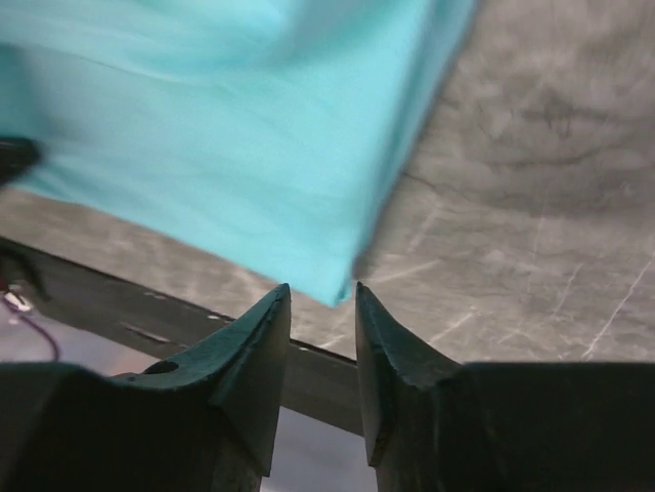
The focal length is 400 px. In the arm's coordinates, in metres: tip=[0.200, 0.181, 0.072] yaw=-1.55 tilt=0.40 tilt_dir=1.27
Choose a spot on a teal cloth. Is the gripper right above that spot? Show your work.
Teal cloth: pixel (247, 128)
Going straight down, the gripper lands at: (365, 215)
Error right in the image ≈ -0.054 m
Error up in the image ≈ 0.034 m
Image right, in the arm's axes = (cos(yaw), sin(yaw)) = (cos(-1.55), sin(-1.55)) = (0.021, -1.000)
Image up, in the arm's axes = (-sin(yaw), cos(yaw)) = (1.000, 0.021)
Move = error right · image right + error up · image up = -0.054 · (0.021, -1.000) + 0.034 · (1.000, 0.021) = (0.033, 0.055) m
New position = tip + move = (0.200, 0.181) + (0.033, 0.055) = (0.233, 0.236) m
Distance to move = √(0.033² + 0.055²) = 0.064 m
Lined up (within 0.02 m)? 0.064 ≥ 0.02, so no
